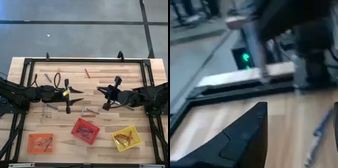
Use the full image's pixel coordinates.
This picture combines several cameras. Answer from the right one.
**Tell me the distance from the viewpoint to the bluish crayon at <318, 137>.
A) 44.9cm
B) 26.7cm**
A)

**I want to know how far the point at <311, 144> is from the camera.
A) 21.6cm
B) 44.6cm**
B)

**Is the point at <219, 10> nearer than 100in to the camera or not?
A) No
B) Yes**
A)

